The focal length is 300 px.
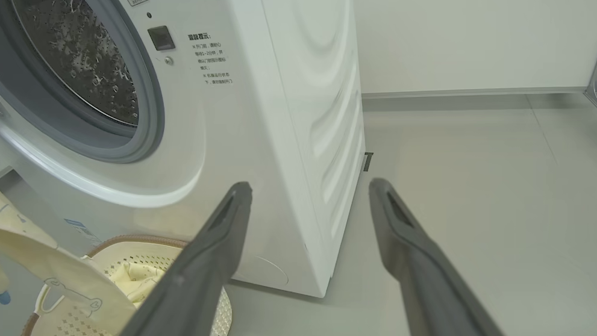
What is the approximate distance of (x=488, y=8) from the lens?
638 mm

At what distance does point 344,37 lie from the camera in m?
0.52

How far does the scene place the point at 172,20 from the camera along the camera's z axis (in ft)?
0.81

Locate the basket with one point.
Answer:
(219, 326)

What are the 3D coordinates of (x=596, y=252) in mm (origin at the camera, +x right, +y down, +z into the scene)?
(531, 152, 492)

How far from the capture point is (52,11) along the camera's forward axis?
1.443 feet

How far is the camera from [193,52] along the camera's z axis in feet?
0.85

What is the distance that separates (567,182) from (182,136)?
2.534ft

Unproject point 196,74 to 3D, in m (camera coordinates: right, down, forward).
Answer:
(-0.096, -0.088, 0.276)

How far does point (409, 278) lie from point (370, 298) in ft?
1.65

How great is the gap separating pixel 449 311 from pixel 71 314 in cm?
67.4

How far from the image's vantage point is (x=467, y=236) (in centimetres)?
57.2

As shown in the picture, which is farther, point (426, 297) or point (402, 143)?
point (402, 143)

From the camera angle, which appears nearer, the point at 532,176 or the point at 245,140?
the point at 245,140

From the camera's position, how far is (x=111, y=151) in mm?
453

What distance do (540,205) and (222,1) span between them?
69.7cm

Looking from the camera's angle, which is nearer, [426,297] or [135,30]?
[426,297]

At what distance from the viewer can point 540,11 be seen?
0.61m
